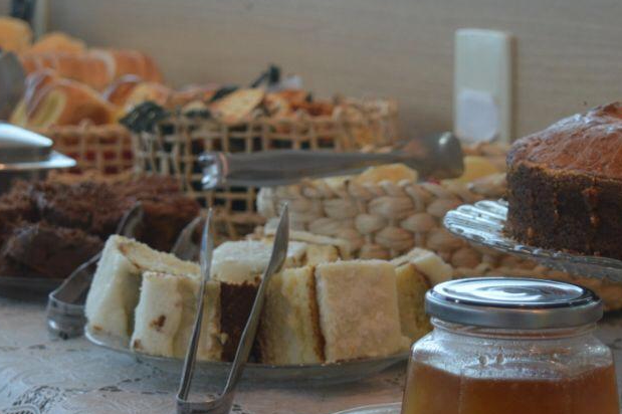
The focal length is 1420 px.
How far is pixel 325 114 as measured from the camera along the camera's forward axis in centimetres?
134

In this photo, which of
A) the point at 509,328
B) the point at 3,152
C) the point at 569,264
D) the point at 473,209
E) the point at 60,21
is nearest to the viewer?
the point at 509,328

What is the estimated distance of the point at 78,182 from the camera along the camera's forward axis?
1165mm

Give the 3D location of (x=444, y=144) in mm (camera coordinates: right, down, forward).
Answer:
(108, -51, 1152)

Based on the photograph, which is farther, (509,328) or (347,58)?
(347,58)

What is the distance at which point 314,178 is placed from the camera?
3.66ft

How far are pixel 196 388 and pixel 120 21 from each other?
142 centimetres

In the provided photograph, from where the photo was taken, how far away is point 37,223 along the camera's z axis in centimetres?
106

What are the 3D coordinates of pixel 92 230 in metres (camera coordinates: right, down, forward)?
(-0.16, 0.02, 1.05)

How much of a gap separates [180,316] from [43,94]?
718 mm

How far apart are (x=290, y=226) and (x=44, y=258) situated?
0.59 feet

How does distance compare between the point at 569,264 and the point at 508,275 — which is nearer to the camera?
the point at 569,264

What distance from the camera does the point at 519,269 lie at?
100 centimetres

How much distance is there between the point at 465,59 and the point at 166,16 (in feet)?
2.39

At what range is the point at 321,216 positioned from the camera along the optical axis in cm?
104

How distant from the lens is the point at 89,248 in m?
1.03

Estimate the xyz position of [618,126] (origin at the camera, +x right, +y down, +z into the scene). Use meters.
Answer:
(0.18, -0.05, 0.84)

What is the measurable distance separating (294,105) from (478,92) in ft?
0.62

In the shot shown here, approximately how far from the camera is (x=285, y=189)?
1061mm

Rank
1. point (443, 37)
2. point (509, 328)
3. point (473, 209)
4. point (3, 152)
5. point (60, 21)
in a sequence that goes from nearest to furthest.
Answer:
point (509, 328) → point (473, 209) → point (3, 152) → point (443, 37) → point (60, 21)

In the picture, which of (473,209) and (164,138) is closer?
(473,209)

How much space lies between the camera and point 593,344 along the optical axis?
2.07ft

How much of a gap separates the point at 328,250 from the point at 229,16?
3.32 feet
